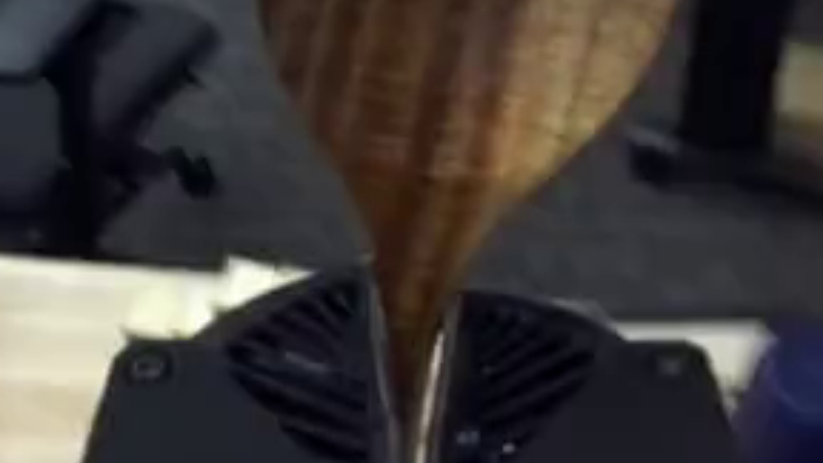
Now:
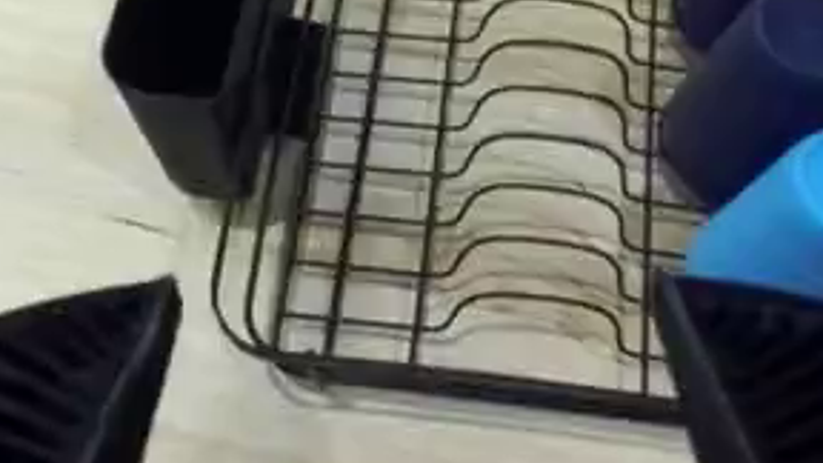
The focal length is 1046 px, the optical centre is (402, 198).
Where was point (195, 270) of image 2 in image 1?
out of view
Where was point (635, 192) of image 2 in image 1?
out of view
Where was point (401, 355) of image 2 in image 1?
out of view
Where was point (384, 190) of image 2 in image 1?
out of view
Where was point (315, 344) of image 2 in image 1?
out of view
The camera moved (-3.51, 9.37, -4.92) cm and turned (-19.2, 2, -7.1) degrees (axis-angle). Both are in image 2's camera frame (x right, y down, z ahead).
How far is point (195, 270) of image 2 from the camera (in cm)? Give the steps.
Same point in image 1: out of view, so can't triangulate
Estimated depth ~ 51.8 cm
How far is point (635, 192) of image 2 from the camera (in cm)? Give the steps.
Same point in image 1: out of view, so can't triangulate
Estimated depth ~ 54.5 cm
